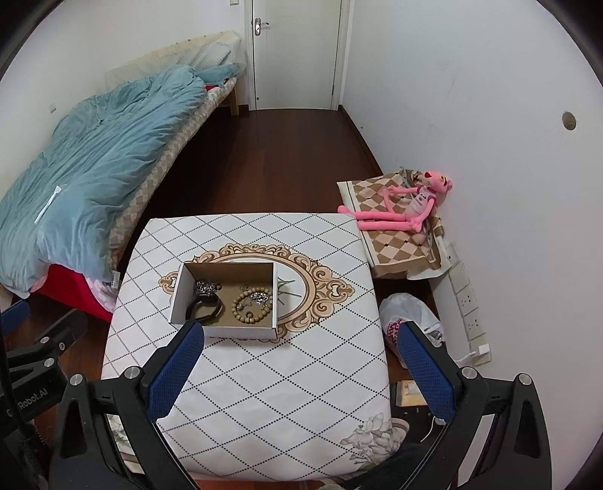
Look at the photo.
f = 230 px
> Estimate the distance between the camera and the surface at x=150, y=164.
Depth: 661 millimetres.
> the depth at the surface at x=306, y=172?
1397 millimetres from the camera.
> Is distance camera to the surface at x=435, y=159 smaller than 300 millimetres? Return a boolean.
false
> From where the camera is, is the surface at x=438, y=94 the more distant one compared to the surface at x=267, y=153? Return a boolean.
false
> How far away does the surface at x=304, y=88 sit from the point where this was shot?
Looks like 1869 millimetres.
